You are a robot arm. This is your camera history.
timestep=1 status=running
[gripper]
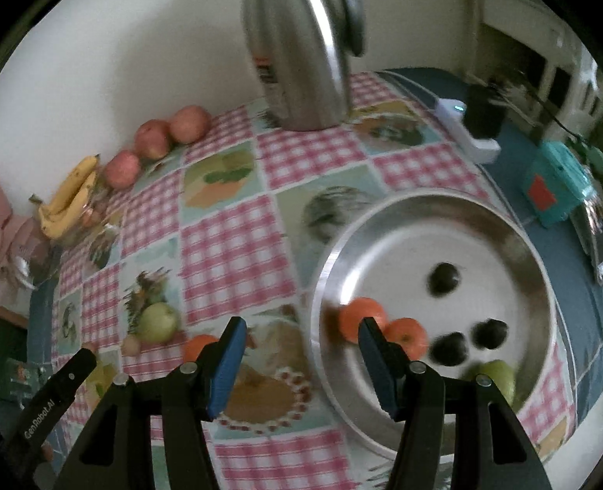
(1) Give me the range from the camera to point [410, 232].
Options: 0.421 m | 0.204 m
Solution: 0.204 m
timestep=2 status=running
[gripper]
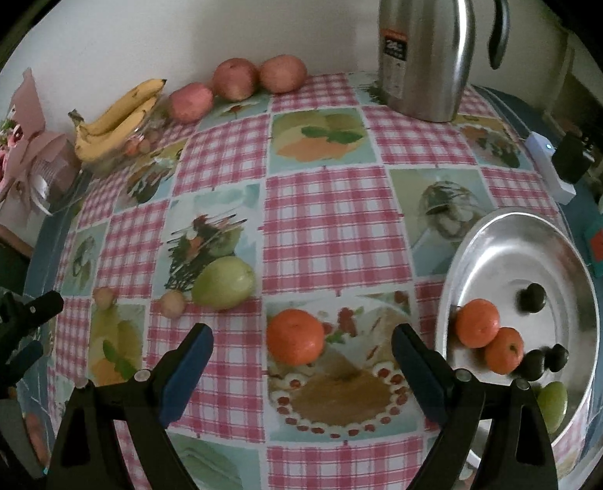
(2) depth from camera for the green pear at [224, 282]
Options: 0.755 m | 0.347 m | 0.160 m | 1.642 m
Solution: 0.160 m
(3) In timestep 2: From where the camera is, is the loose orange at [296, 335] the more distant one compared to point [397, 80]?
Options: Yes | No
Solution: No
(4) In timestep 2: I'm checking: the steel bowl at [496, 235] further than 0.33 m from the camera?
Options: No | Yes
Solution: No
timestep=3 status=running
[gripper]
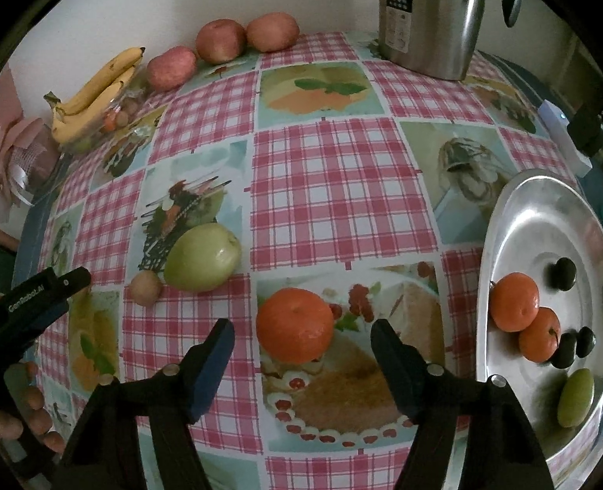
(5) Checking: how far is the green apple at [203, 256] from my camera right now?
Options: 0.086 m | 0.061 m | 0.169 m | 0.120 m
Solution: 0.120 m
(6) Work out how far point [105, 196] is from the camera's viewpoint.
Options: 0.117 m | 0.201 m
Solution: 0.201 m
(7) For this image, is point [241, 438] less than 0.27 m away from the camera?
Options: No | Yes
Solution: Yes
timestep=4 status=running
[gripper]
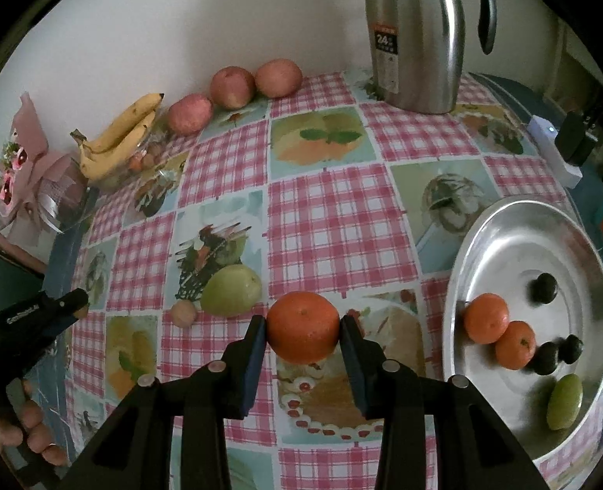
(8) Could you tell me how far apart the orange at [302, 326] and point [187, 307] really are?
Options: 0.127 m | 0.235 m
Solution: 0.127 m
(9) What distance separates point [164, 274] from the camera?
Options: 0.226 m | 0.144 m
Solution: 0.226 m
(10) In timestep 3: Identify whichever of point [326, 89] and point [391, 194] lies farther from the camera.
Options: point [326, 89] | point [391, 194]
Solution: point [326, 89]
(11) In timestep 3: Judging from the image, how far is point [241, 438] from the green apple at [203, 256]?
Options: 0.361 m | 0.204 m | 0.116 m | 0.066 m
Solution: 0.116 m
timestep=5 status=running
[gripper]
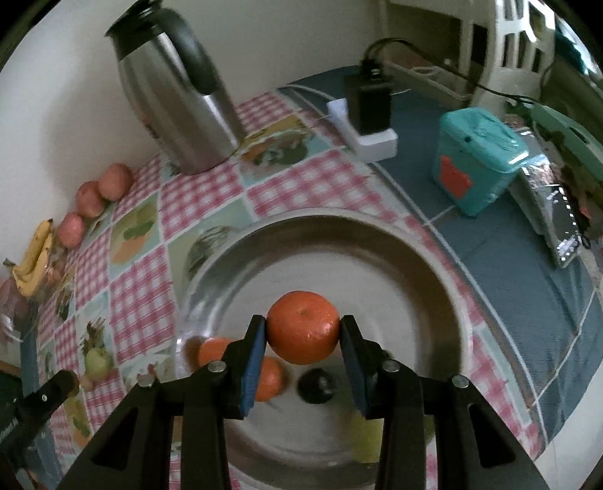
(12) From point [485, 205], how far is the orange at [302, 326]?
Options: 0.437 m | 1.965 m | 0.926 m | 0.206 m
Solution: 0.206 m
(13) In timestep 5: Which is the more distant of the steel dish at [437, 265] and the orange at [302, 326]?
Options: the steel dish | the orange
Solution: the steel dish
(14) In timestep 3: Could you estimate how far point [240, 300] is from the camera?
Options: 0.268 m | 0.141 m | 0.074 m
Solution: 0.141 m
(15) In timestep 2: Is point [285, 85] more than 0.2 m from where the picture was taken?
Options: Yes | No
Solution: Yes
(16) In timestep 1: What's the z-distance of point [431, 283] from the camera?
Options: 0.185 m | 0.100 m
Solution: 0.185 m
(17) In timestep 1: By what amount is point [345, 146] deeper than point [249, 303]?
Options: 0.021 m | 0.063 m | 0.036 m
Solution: 0.063 m
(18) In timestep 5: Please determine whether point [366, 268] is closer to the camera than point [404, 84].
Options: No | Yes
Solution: Yes
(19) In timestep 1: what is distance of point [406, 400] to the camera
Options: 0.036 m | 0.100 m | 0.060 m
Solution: 0.060 m
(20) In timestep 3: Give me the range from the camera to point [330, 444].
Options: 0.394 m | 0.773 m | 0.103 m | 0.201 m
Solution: 0.103 m
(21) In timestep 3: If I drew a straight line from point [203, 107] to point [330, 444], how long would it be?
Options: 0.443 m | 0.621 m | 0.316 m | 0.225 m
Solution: 0.316 m
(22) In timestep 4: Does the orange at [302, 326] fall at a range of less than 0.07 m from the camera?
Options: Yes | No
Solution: No
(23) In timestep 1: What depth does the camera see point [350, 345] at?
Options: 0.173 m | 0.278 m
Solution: 0.173 m
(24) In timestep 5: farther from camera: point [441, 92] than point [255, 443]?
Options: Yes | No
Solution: Yes
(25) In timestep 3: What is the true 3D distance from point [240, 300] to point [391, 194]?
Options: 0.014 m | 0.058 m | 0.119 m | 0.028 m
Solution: 0.119 m
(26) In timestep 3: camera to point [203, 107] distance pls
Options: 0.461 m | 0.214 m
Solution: 0.214 m
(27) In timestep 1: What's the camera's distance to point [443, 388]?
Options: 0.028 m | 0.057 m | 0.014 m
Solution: 0.057 m
